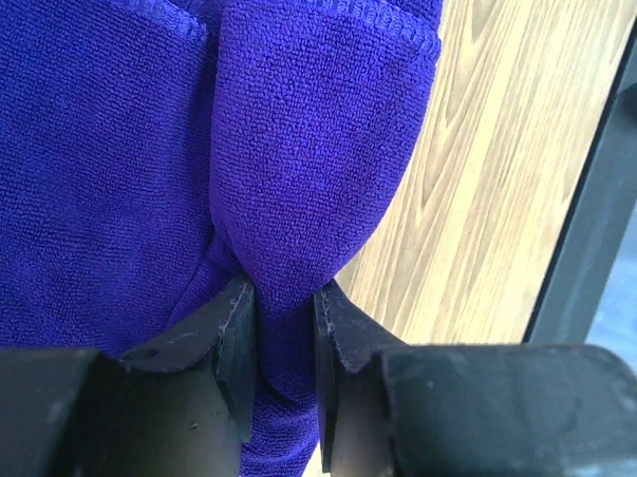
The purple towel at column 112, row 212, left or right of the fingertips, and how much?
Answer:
Left 0.049m.
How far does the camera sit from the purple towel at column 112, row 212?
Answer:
Roughly 0.119m.
